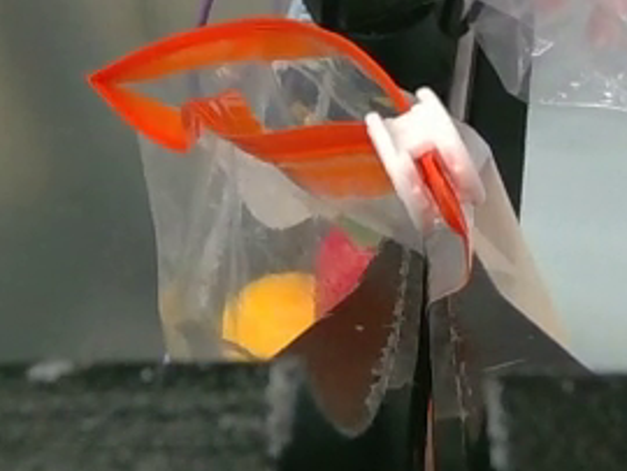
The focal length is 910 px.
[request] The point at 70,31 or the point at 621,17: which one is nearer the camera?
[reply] The point at 621,17
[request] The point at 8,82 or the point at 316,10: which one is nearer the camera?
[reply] The point at 316,10
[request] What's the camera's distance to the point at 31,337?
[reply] 49.0 centimetres
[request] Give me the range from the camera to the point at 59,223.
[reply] 53.4 centimetres
